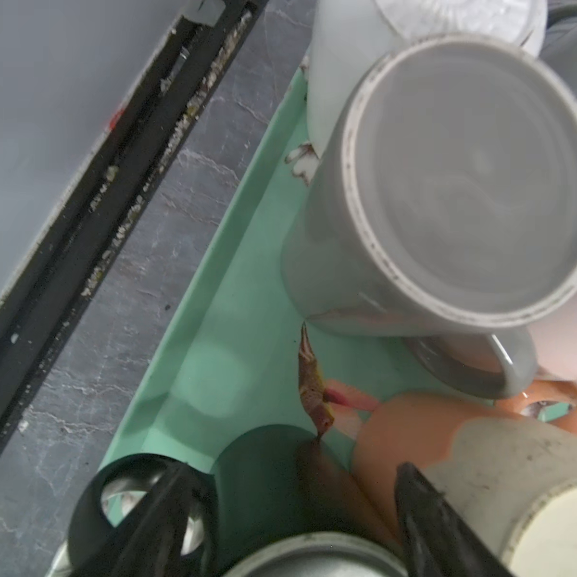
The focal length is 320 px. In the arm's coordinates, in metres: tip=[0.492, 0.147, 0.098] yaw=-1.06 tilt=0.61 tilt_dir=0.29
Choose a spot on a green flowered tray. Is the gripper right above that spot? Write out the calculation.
Green flowered tray: at (219, 385)
Going straight down, the gripper lands at: (265, 413)
Offset right in the image: about -0.025 m
Offset up in the image: about 0.015 m
Image right, in the arm's axes = (cos(yaw), sin(yaw)) = (cos(-1.06), sin(-1.06)) = (0.489, -0.872)
Image up, in the arm's axes = (-sin(yaw), cos(yaw)) = (0.872, 0.489)
Move = offset right * image right + offset up * image up = -0.025 * (0.489, -0.872) + 0.015 * (0.872, 0.489) = (0.001, 0.029) m
New position = tip + move = (0.492, 0.147) + (0.001, 0.029) = (0.493, 0.176) m
Distance to move = sqrt(0.001^2 + 0.029^2) = 0.029 m
Lined up (within 0.02 m)? 0.029 >= 0.02, so no
